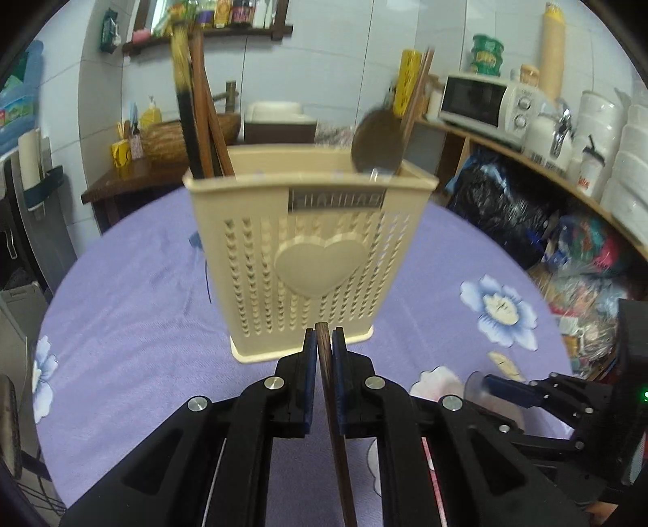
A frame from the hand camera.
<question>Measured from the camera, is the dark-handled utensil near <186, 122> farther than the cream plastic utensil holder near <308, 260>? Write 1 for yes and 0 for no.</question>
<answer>0</answer>
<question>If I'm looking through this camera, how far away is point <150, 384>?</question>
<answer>Estimated at 15.6 centimeters.</answer>
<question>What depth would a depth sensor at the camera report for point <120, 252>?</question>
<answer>Point <120, 252> sits about 27.6 centimeters away.</answer>
